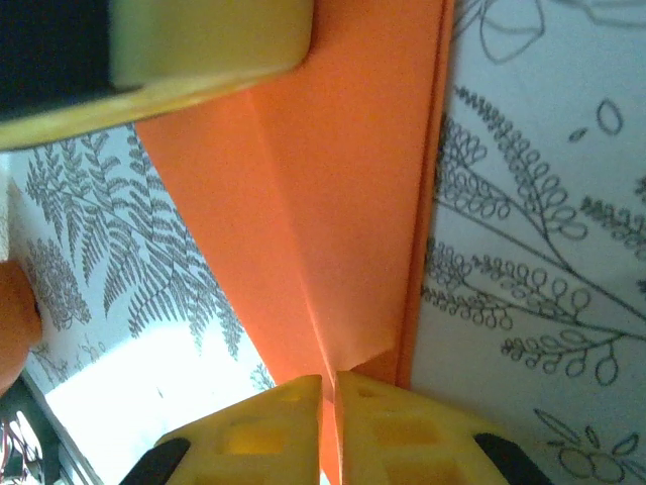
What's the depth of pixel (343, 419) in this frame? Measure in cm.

7 centimeters

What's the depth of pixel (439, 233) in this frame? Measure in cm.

7 centimeters

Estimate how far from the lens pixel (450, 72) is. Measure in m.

0.06 meters

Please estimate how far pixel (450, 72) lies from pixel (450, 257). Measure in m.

0.03 meters

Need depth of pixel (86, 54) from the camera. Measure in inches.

2 inches

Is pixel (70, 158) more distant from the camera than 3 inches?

yes

